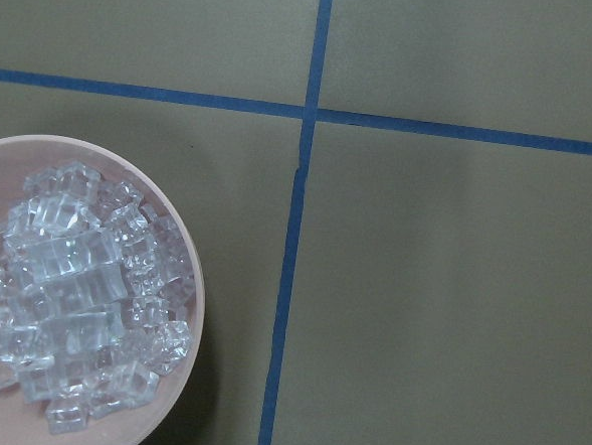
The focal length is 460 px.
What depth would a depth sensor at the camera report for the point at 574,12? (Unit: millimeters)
364 mm
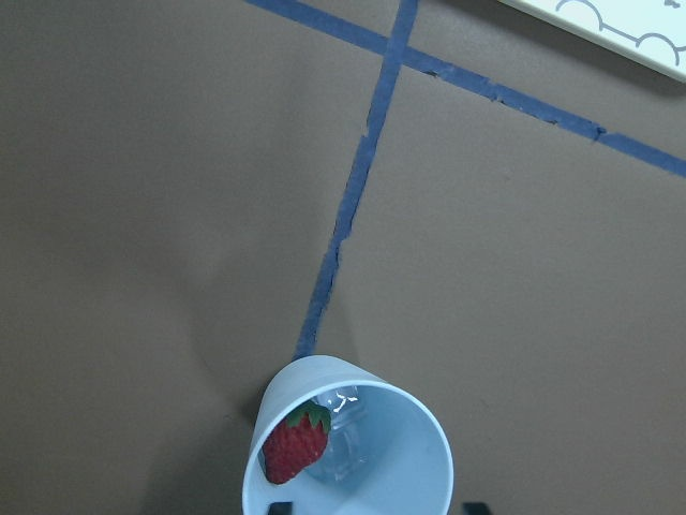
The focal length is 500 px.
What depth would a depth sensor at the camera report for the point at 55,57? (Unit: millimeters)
225 mm
